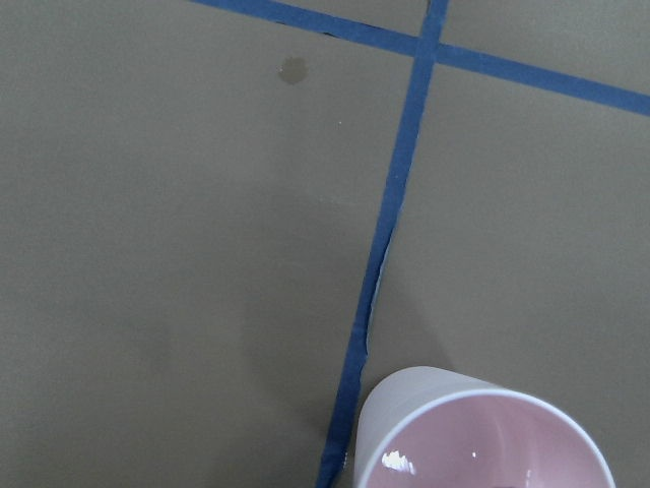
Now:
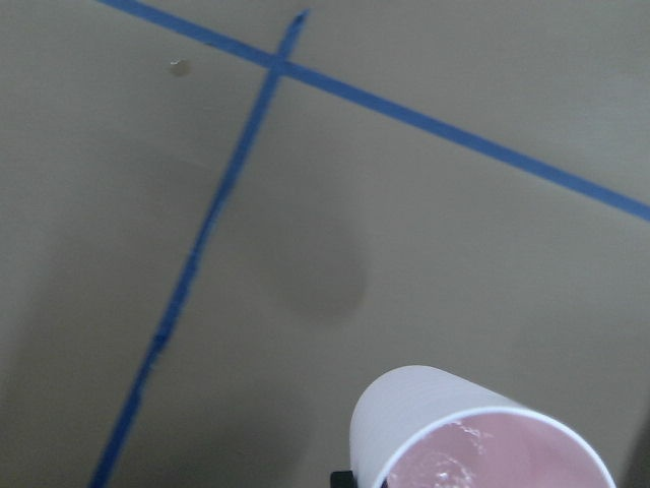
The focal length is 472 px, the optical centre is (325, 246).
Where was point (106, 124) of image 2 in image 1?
[203, 168]
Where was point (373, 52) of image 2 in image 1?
[550, 14]
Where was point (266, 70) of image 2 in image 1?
[412, 59]
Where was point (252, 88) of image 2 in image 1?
[398, 87]
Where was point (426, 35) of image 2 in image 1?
out of view
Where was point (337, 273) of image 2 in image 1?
[561, 324]
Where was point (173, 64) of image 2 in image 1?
[282, 70]
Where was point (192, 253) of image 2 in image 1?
[357, 331]
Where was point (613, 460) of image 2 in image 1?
out of view
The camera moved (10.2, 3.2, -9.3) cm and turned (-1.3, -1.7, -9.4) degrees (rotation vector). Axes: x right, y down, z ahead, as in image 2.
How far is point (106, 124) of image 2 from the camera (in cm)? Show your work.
Same point in image 1: (203, 168)
Lens distortion: small
With the camera's turn undone = (203, 168) rotated by (1.3, 1.7, 9.4) degrees = (232, 140)
Shift in x = 232 - 106 = 126 px
Pixels from centre = 232 - 325 = -93 px
Depth = (focal length * move right - pixels from centre * move ahead) / shift = (472 * 10.2 - (-93) * (-9.3)) / 126 = (4814.4 - 864.9) / 126 = 3949.5 / 126 = 31.3 cm
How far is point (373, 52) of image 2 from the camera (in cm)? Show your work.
Same point in image 1: (550, 14)
Lens distortion: small
With the camera's turn undone = (550, 14) rotated by (1.3, 1.7, 9.4) degrees = (607, 39)
Shift in x = 607 - 373 = 234 px
Pixels from centre = 607 - 325 = 282 px
Depth = (focal length * move right - pixels from centre * move ahead) / shift = (472 * 10.2 - 282 * (-9.3)) / 234 = (4814.4 - (-2622.6)) / 234 = 7437 / 234 = 31.8 cm
